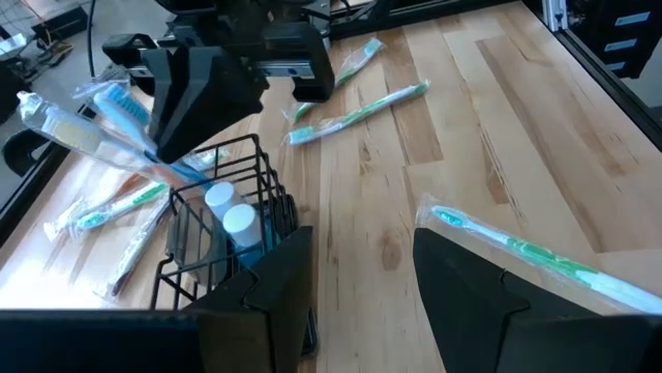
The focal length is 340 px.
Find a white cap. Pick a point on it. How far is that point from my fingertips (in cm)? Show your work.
Where the fingertips would meet: at (364, 248), depth ≈ 11.0 cm
White cap: at (240, 219), depth ≈ 22.0 cm
Ahead = object depth − fingertip depth = 22.0 − 11.0 = 11.0 cm
Right of the fingertips ≈ -7.1 cm
Down from the fingertips ≈ 0.0 cm
Straight-line distance = √(ahead² + right² + down²) = √(11.0² + (-7.1)² + 0.0²) = 13.1 cm
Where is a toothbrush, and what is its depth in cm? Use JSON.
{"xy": [594, 279], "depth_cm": 23.8}
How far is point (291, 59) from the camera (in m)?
0.216
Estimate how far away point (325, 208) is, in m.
0.341
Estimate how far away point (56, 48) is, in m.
3.335
